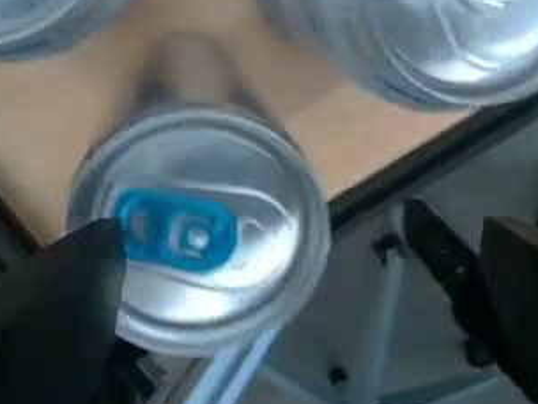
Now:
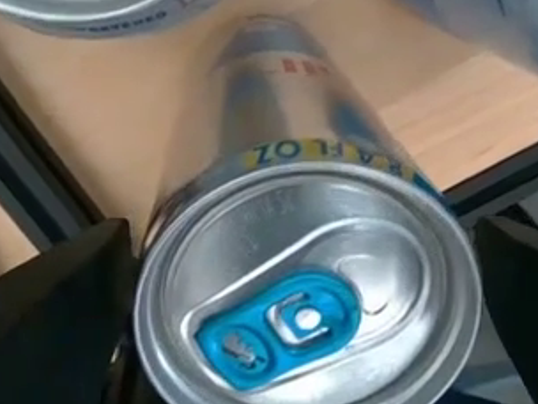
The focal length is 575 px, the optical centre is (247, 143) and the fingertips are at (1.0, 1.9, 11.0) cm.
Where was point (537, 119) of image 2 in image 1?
[403, 133]
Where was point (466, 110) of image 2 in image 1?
[347, 126]
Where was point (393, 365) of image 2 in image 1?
[256, 294]
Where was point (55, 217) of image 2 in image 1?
out of view
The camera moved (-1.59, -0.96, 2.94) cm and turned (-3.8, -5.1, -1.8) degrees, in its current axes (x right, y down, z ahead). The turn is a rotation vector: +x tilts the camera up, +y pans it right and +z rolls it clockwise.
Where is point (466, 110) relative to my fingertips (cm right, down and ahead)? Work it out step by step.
Match in image 1: (347, 126)
Lens distortion: small
With the camera's turn undone = (347, 126) rotated by (3.8, 5.1, 1.8) degrees = (402, 91)
Disparity in x = 402 - 466 = -64 px
Pixels from centre = 402 - 247 = 155 px
Depth = (focal length * move right - pixels from centre * move ahead) / disparity = (575 * (-1.59) - 155 * 2.94) / (-64) = (-914.25 - 455.7) / (-64) = -1369.95 / (-64) = 21.4 cm
Right of the camera = (x - centre x) * depth / focal length = (466 - 247) * 21.4 / 575 = 8.2 cm
Down from the camera = (y - centre y) * depth / focal length = (110 - 143) * 21.4 / 575 = -1.2 cm
From the fingertips = (right, down, depth) - fingertips = (8.2, -1.2, 21.4) - (1.0, 1.9, 11.0) = (7.2, -3.1, 10.4) cm
Between the fingers? no
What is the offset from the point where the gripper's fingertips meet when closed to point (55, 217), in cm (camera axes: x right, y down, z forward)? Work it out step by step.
Match in image 1: out of view, so can't triangulate
Depth by eye ~ 21.3 cm
Right of the camera = (x - centre x) * depth / focal length = (55 - 247) * 21.3 / 575 = -7.1 cm
Down from the camera = (y - centre y) * depth / focal length = (217 - 143) * 21.3 / 575 = 2.7 cm
From the fingertips = (right, down, depth) - fingertips = (-7.1, 2.7, 21.3) - (1.0, 1.9, 11.0) = (-8.1, 0.8, 10.3) cm
Between the fingers? no
